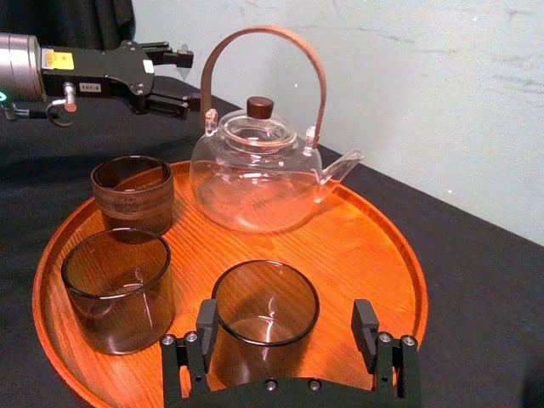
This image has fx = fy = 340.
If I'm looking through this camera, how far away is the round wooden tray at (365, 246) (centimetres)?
about 34.6 cm
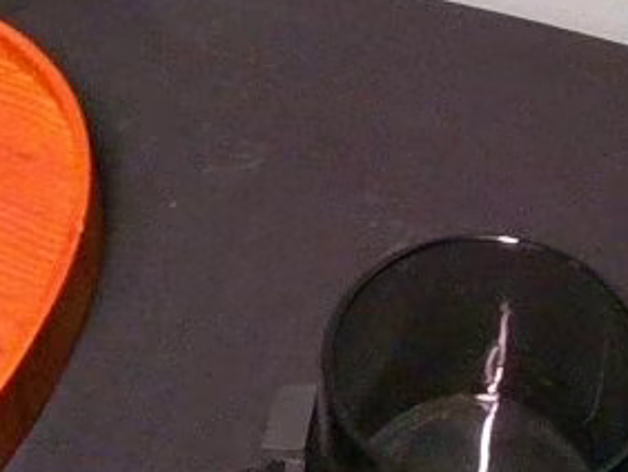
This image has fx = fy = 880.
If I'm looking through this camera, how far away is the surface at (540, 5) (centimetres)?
about 37.4 cm
